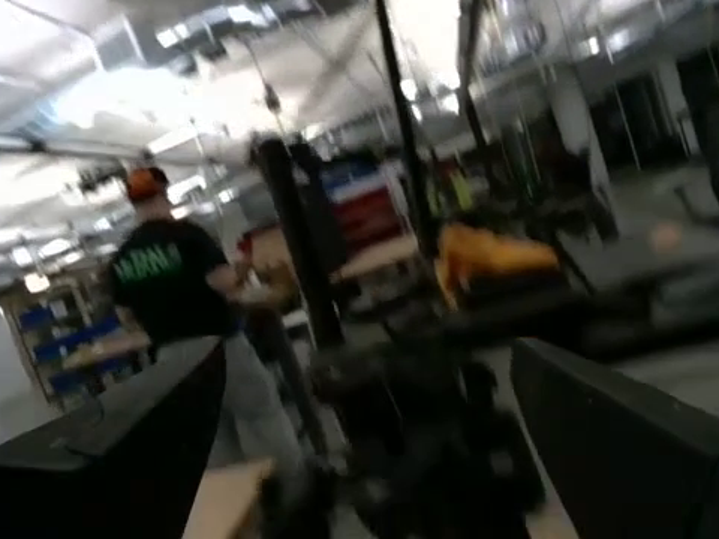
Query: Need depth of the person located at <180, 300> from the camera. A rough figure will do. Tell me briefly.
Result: Roughly 70 inches.
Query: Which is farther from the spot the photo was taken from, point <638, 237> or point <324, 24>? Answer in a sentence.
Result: Point <324, 24> is deeper.
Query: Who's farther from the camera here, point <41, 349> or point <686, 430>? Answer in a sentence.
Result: Point <41, 349> is deeper.
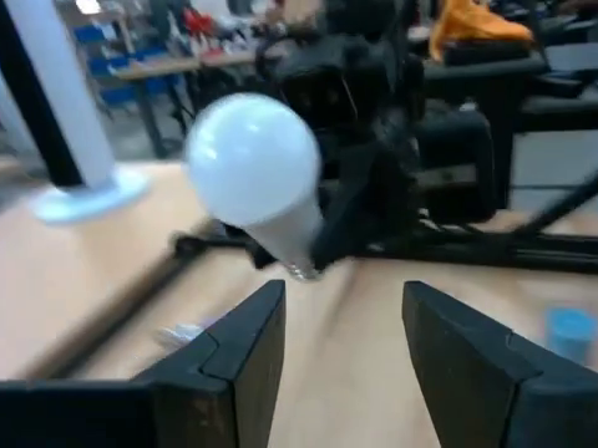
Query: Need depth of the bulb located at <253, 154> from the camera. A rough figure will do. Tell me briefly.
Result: Roughly 6 inches.
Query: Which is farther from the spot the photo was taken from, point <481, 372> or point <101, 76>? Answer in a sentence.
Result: Point <101, 76> is deeper.
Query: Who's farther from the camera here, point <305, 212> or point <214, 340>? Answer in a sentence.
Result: Point <305, 212> is deeper.
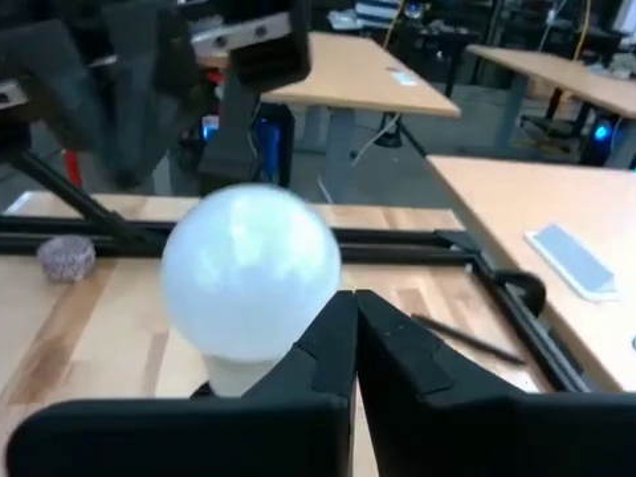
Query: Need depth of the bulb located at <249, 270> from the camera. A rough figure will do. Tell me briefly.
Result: Roughly 5 inches.
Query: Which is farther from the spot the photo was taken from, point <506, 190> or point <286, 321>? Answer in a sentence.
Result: Point <506, 190> is deeper.
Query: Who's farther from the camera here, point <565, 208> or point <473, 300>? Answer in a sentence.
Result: Point <565, 208> is deeper.
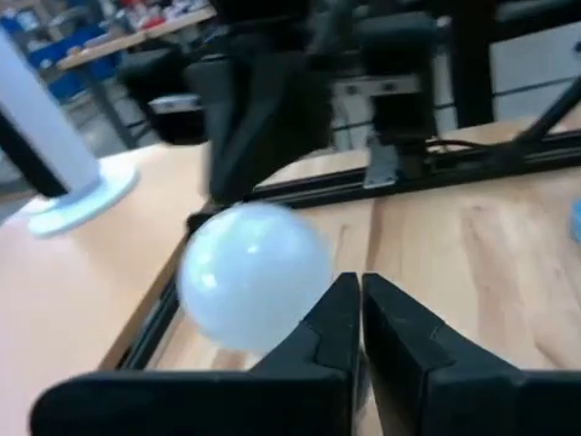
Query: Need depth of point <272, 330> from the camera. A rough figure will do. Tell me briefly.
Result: Roughly 5 inches.
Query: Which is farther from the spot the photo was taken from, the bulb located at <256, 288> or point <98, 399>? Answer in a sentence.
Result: The bulb located at <256, 288> is deeper.
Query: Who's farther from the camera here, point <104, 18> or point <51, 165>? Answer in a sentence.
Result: Point <104, 18> is deeper.
